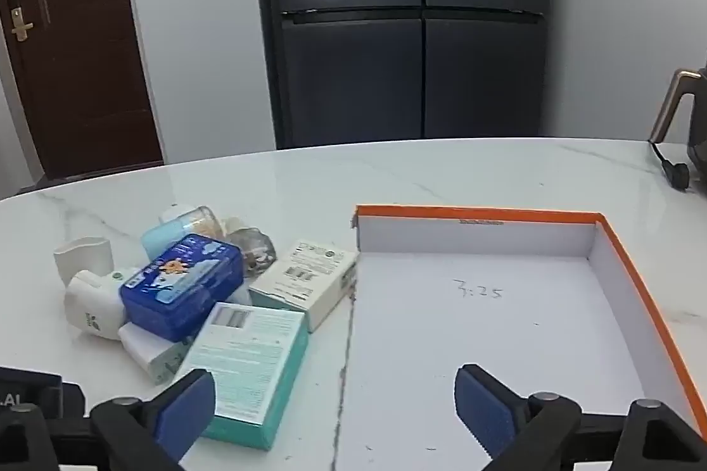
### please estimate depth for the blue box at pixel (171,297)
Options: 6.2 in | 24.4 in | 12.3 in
12.3 in

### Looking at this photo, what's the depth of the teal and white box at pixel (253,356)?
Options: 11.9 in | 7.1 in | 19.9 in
11.9 in

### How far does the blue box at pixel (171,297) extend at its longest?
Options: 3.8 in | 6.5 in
3.8 in

